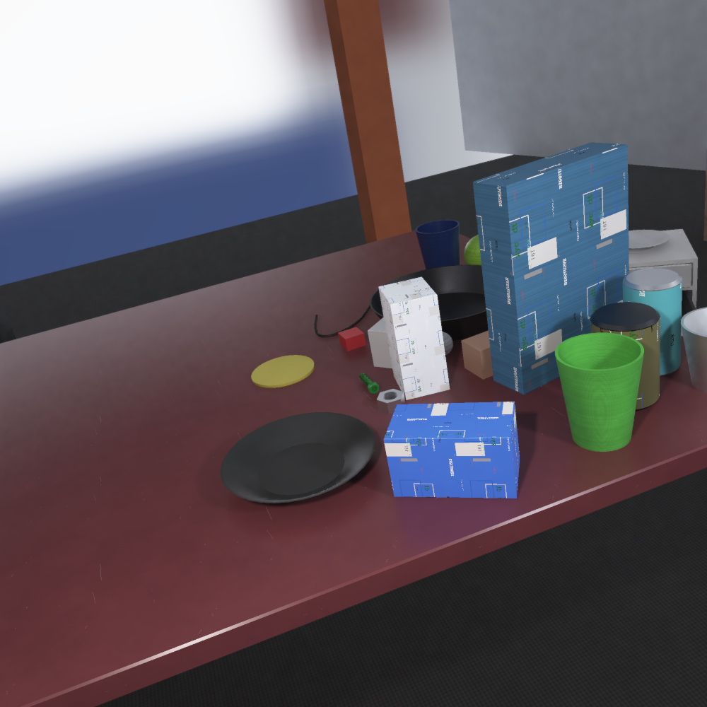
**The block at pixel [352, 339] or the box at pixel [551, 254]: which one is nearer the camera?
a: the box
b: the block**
a

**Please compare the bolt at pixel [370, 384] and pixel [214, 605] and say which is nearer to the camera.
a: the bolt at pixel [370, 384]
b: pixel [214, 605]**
b

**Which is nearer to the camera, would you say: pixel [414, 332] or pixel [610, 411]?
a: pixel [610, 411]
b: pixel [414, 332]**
a

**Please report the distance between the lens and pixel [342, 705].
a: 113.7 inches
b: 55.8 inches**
b

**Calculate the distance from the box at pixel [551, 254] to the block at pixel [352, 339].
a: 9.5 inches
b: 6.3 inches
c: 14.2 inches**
c

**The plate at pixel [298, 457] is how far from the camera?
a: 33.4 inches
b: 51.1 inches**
a

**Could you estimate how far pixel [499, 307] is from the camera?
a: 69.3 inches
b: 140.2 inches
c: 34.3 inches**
c

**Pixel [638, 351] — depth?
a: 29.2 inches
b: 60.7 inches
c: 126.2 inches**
a

